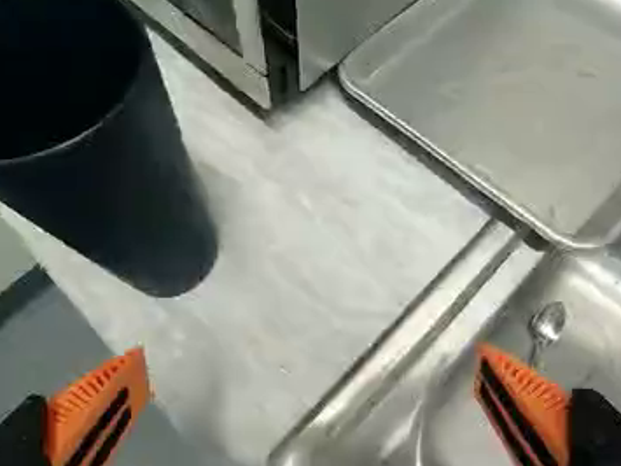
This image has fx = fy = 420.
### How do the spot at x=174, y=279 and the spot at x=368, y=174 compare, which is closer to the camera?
spot at x=174, y=279

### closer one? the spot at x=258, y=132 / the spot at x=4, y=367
spot at x=258, y=132

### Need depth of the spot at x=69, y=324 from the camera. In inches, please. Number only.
45.2

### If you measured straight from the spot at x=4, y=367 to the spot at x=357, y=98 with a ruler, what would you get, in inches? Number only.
48.9

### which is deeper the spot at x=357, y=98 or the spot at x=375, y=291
spot at x=357, y=98

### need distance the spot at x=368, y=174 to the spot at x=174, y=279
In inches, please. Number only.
6.5

